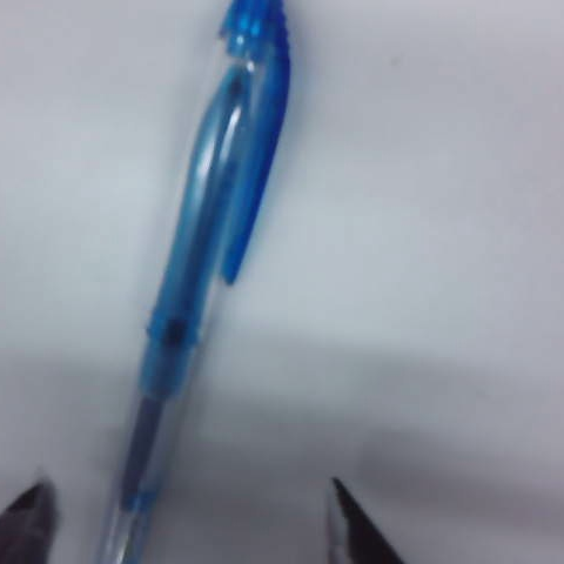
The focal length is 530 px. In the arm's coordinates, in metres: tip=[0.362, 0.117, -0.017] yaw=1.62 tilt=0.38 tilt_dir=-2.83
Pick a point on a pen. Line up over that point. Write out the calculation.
Pen: pixel (240, 123)
Where the gripper would land: (214, 418)
Gap right in the image ≈ 0.006 m
Gap up in the image ≈ 0.066 m
Image right, in the arm's axes = (cos(yaw), sin(yaw)) = (cos(1.62), sin(1.62)) = (-0.049, 0.999)
Image up, in the arm's axes = (-sin(yaw), cos(yaw)) = (-0.999, -0.049)
Move = gap right × image right + gap up × image up = 0.006 × (-0.049, 0.999) + 0.066 × (-0.999, -0.049) = (-0.066, 0.003) m
Goal = tip + move = (0.362, 0.117) + (-0.066, 0.003) = (0.296, 0.120) m
Distance to move = √((-0.066)² + 0.003²) = 0.066 m
Lined up to begin with (within 0.02 m)? 0.066 ≥ 0.02, so no
